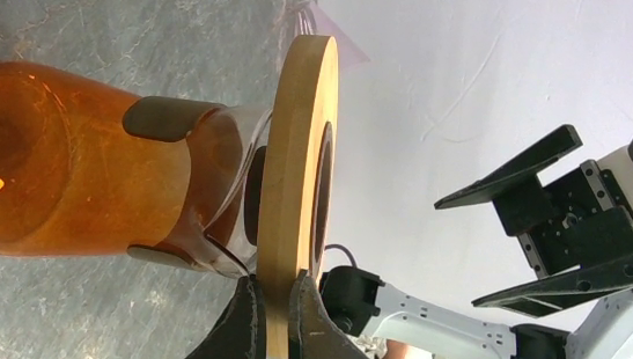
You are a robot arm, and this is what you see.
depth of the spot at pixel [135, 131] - 0.18m
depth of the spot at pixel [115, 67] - 0.30m
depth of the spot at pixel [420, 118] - 0.87m
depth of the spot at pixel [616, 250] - 0.39m
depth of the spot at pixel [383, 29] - 0.84m
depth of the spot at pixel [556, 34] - 0.79m
